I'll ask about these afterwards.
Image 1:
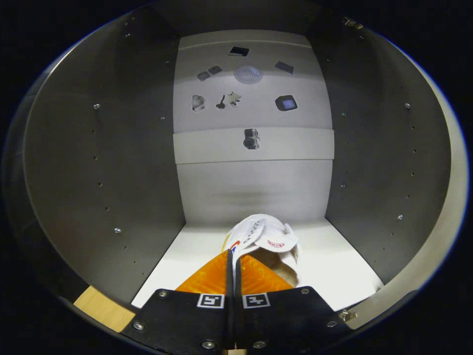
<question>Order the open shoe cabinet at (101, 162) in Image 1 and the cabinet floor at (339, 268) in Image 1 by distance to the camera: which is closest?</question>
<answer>open shoe cabinet</answer>
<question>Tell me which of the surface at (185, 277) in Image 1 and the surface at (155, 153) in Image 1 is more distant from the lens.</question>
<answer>surface at (155, 153) in Image 1</answer>
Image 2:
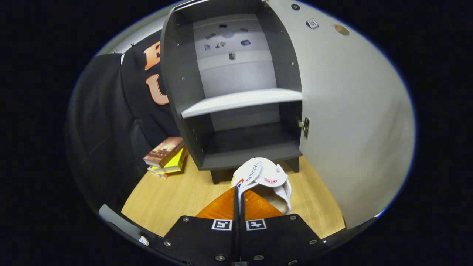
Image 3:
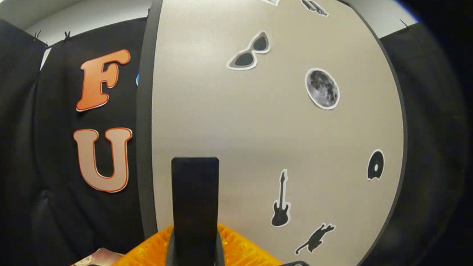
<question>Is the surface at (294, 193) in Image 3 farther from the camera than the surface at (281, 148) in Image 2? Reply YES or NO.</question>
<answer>NO</answer>
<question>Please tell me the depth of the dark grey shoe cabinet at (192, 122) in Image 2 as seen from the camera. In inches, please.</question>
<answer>13.3</answer>
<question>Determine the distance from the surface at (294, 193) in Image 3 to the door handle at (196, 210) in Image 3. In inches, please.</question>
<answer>3.7</answer>
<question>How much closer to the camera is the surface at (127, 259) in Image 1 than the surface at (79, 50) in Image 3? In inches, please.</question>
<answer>17.6</answer>
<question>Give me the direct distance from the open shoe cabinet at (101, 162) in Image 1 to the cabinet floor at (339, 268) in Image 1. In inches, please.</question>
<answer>13.7</answer>
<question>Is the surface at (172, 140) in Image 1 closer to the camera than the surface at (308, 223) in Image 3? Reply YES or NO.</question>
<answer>NO</answer>
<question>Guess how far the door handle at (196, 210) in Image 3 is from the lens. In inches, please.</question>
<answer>4.1</answer>
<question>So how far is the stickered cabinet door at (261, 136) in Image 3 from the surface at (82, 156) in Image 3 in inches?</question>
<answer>29.2</answer>
